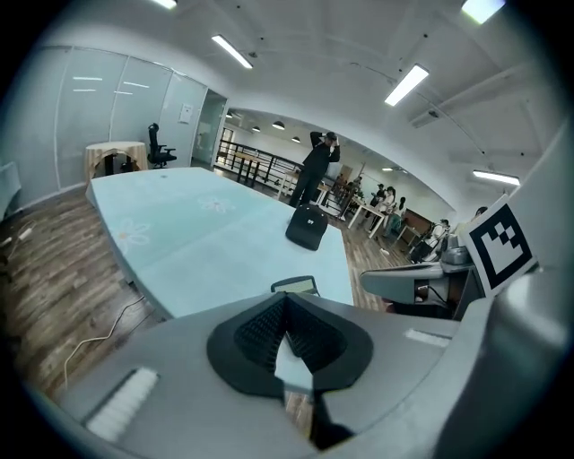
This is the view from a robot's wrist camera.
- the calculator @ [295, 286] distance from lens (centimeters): 27.2
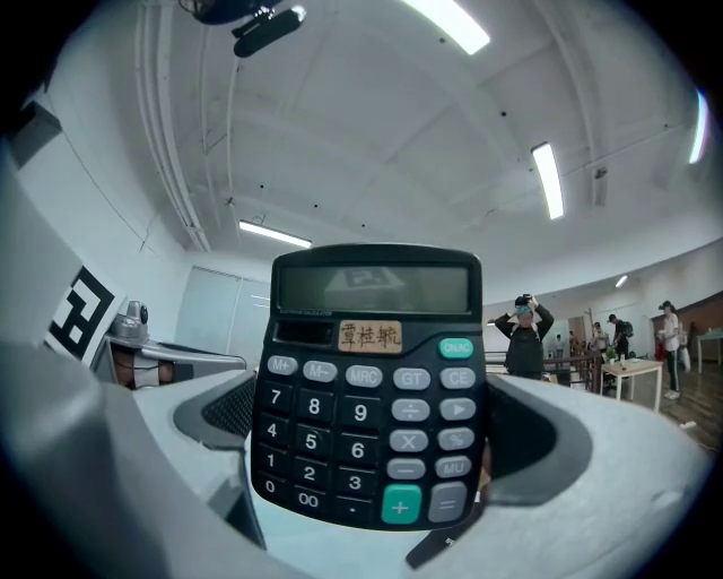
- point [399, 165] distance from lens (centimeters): 212.8
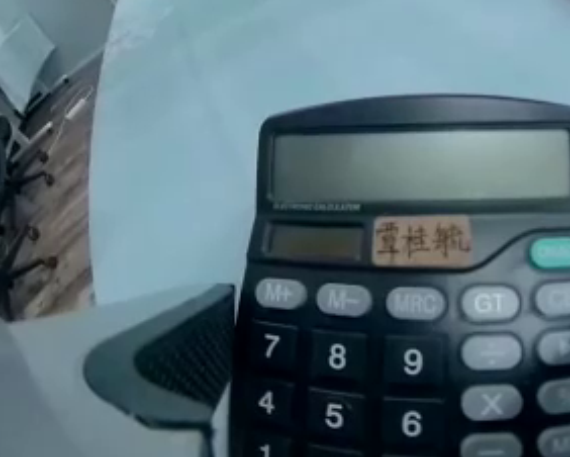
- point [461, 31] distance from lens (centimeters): 15.1
